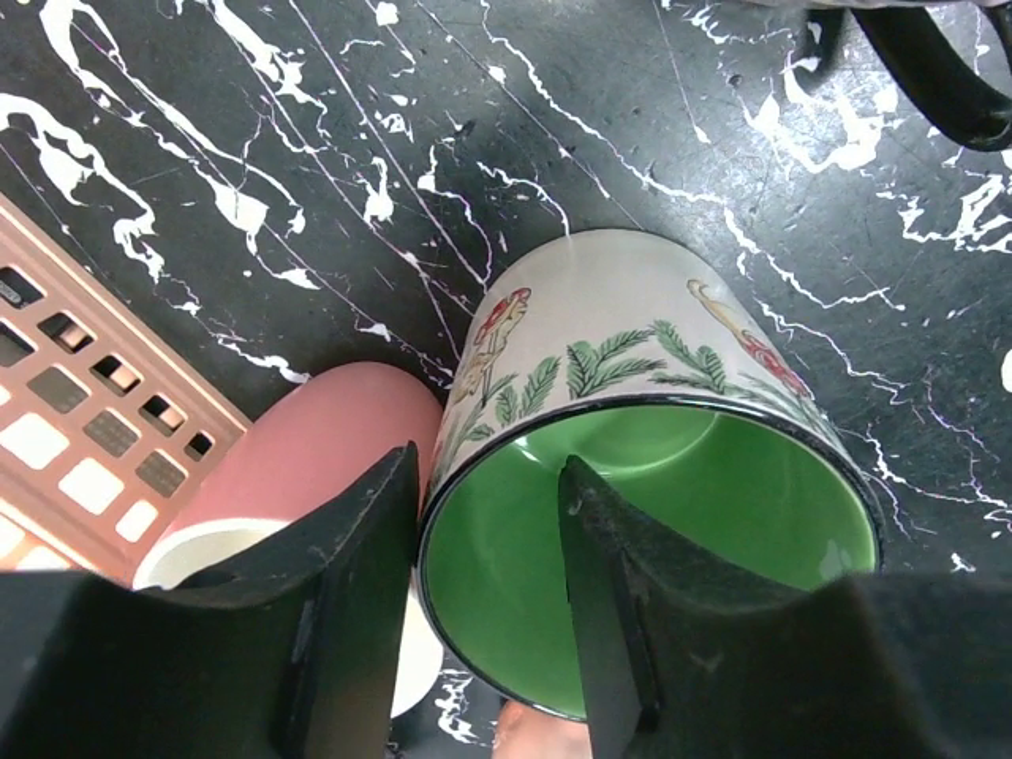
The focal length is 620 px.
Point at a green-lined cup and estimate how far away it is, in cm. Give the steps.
Pixel: (612, 354)
Edges: (421, 553), (788, 367)
Span in the image = sqrt((788 - 421)**2 + (553 - 367)**2) = 411 px
Physical span ~ 9.0 cm
Distance from the camera = focal length * physical span / span in the image = 620 * 9.0 / 411 = 13.6 cm
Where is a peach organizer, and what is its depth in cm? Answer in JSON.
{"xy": [114, 430], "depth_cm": 20.5}
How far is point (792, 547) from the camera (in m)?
0.150
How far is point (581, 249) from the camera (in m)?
0.190
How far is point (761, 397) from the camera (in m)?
0.115
